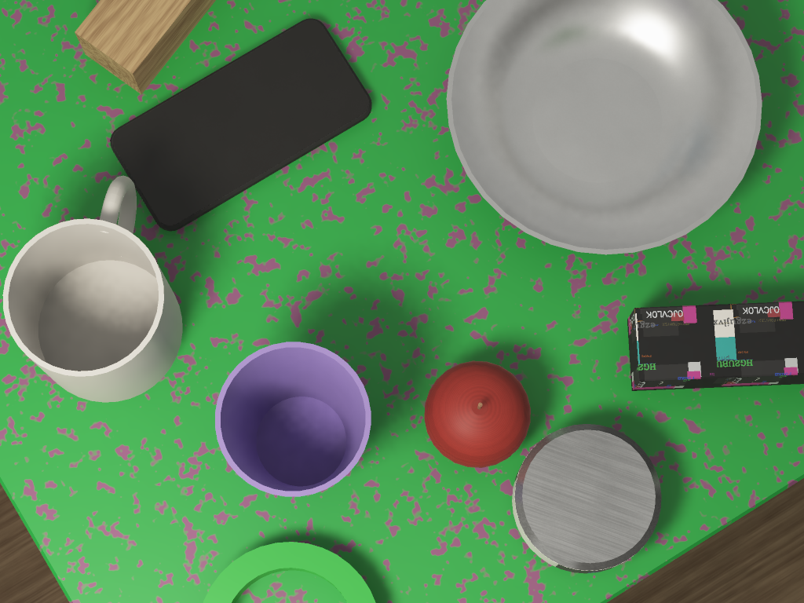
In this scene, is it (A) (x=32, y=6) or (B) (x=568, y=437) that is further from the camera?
(A) (x=32, y=6)

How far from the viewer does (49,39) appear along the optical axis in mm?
1225

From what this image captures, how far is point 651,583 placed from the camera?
6.744 ft

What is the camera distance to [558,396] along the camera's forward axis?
1.18 m

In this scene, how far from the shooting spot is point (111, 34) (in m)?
1.18

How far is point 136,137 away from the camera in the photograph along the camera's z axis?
3.951 feet

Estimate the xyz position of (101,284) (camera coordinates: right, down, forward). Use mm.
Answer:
(-182, -10, 1190)

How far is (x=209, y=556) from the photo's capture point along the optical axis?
1.16 m

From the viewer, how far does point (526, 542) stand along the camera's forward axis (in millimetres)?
1156

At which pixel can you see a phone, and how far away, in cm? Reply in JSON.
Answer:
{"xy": [240, 124], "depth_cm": 120.6}

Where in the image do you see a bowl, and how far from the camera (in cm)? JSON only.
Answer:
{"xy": [604, 117], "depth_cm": 121.2}

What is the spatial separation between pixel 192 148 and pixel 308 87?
80mm

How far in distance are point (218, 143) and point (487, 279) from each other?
184 mm

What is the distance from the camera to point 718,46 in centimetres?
119.5

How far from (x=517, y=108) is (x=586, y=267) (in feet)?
0.35

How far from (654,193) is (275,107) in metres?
0.24

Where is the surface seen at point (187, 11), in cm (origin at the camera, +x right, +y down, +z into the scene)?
(-13.0, -17.6, 119.4)
